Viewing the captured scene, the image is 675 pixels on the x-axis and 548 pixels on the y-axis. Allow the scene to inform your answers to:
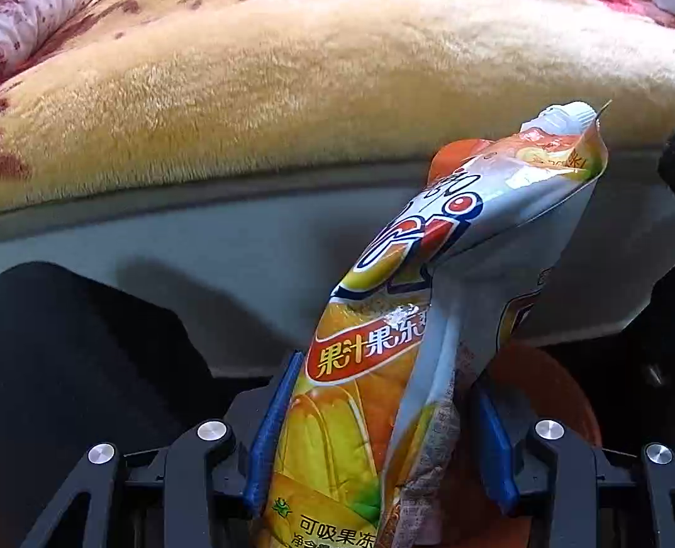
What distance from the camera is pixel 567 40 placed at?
6.20 inches

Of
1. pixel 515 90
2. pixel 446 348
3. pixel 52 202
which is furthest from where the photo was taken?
pixel 52 202

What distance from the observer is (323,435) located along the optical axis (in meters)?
0.072

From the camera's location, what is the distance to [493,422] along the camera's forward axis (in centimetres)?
7.8

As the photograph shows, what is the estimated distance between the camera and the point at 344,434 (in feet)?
0.231

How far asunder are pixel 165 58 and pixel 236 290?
0.216m

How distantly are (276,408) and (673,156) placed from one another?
144 mm

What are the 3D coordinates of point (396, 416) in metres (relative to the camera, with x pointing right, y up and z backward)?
(0.011, -0.028, -0.071)

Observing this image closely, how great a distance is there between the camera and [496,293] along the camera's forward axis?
0.086 m

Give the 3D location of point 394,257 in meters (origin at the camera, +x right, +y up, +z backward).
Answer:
(0.011, 0.003, -0.078)

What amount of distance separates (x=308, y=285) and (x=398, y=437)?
272mm

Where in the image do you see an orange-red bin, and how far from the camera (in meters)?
[555,388], 0.294 meters

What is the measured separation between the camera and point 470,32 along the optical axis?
0.160 m

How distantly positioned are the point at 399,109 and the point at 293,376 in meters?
0.128

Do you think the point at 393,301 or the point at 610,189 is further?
the point at 610,189

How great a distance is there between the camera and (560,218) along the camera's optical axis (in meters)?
0.078

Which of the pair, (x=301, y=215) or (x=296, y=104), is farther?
(x=301, y=215)

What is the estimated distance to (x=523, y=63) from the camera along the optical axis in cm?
15.5
